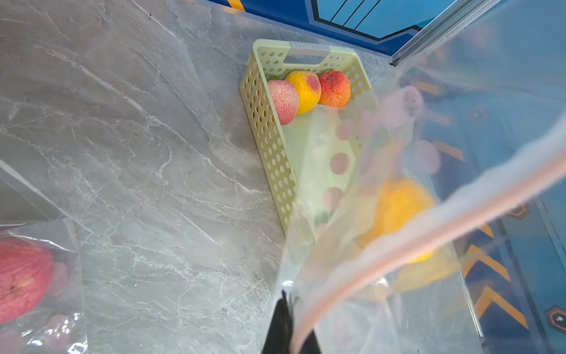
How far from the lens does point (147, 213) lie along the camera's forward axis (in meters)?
0.301

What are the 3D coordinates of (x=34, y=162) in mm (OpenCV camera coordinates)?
(-245, -14, 267)

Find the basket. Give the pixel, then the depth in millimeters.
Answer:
[270, 137], 348 millimeters

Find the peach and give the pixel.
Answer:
(400,214)

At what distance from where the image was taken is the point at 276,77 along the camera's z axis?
0.426 m

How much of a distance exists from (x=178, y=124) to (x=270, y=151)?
0.124m

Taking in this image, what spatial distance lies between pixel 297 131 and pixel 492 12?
0.517 meters

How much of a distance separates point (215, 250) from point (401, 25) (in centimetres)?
62.5

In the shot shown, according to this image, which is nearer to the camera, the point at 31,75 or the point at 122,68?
the point at 31,75

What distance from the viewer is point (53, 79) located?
0.292m

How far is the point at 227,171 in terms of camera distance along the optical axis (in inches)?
14.16

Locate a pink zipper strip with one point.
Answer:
[533,161]

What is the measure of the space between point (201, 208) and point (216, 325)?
125 mm

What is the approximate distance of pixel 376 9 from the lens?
1.782 feet

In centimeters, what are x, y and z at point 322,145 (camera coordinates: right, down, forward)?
(7.0, -5.2, 45.5)

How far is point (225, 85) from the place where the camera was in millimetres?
396

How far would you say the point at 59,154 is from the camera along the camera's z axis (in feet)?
0.911

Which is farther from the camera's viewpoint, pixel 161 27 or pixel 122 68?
pixel 161 27

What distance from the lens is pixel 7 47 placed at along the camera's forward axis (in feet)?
0.921

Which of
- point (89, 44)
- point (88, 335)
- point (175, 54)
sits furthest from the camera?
point (175, 54)
